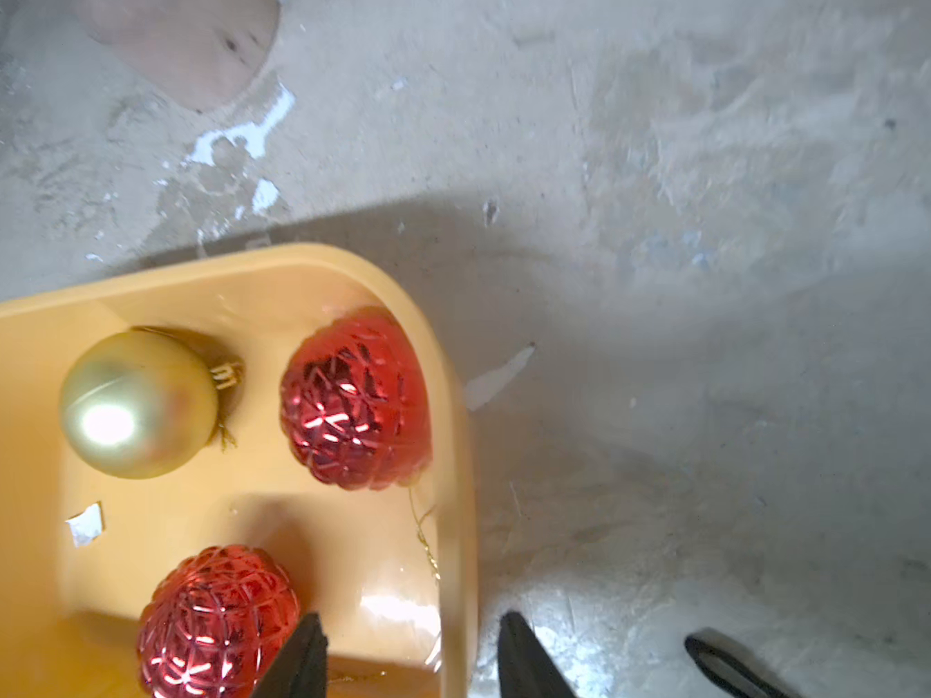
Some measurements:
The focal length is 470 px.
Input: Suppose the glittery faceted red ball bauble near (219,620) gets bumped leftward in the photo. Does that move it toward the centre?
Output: no
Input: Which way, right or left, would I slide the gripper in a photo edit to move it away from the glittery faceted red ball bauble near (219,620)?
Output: right
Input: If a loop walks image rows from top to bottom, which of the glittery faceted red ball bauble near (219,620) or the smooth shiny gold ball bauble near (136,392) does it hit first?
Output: the smooth shiny gold ball bauble
